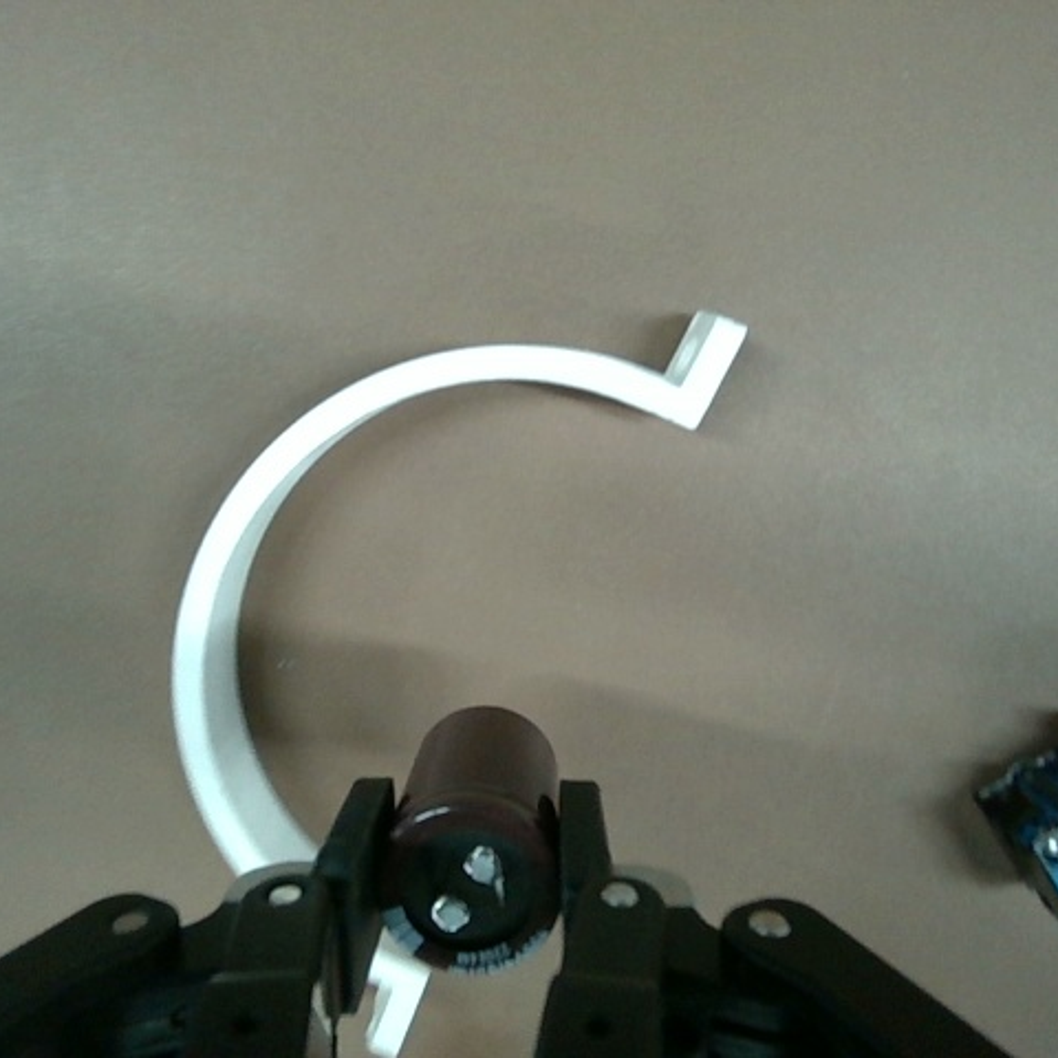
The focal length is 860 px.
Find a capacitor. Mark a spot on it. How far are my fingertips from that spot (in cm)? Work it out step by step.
Where the fingertips would meet: pixel (473, 861), depth ≈ 16.4 cm
Capacitor: pixel (468, 887), depth ≈ 14.0 cm
Forward = object depth - fingertip depth = 14.0 - 16.4 = -2.4 cm
Right of the fingertips ≈ 0.1 cm
Down from the fingertips ≈ -0.5 cm
Total distance = sqrt(forward^2 + right^2 + down^2) = sqrt((-2.4)^2 + 0.1^2 + (-0.5)^2) = 2.5 cm
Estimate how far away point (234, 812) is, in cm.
20.2
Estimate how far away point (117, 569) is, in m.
0.211
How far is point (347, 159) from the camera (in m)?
0.197
